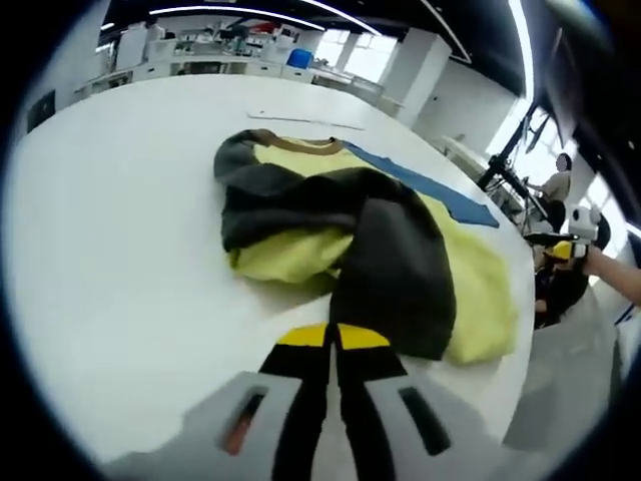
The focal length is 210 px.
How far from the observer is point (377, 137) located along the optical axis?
475 mm

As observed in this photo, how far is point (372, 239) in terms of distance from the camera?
128 mm

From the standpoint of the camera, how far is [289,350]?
81 millimetres

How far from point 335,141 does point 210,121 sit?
21.2 cm

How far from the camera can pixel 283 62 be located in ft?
5.68

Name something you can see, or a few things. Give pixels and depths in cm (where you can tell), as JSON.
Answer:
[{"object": "blue template", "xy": [441, 191], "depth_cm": 37.7}, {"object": "white table", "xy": [121, 261]}, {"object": "garment", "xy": [351, 241], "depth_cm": 13.4}]

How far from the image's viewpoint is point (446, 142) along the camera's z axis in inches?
76.62

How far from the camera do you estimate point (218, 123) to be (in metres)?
0.27

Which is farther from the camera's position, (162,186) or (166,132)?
(166,132)

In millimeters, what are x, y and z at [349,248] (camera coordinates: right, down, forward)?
(11, 7, 127)

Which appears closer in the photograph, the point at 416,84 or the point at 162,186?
the point at 162,186

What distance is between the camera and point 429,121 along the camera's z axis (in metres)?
4.10

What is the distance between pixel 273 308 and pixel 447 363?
5.84 inches

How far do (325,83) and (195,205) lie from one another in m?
3.34

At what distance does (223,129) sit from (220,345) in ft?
0.95

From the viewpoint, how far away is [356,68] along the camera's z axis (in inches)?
174.91

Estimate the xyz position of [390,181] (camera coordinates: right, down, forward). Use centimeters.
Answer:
(4.5, -4.0, 14.9)

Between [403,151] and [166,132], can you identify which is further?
[403,151]
